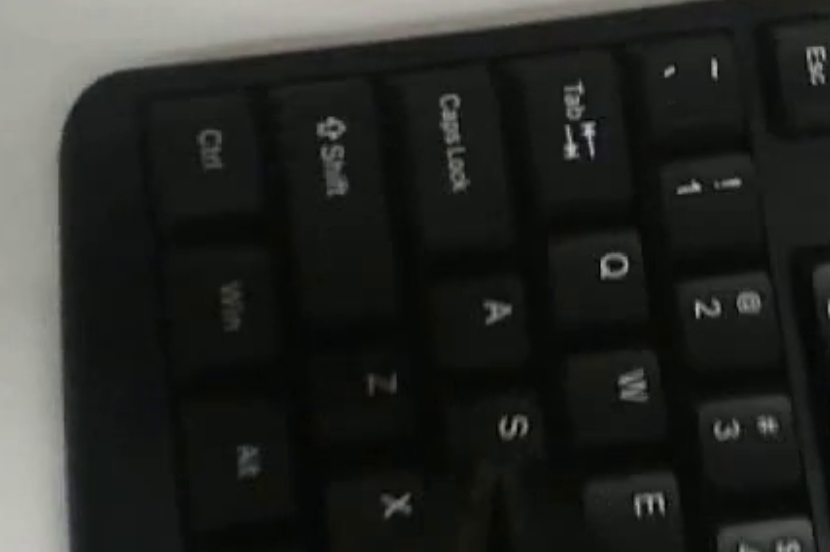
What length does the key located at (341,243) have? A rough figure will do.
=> around 4 cm
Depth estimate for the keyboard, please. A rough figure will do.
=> around 15 cm
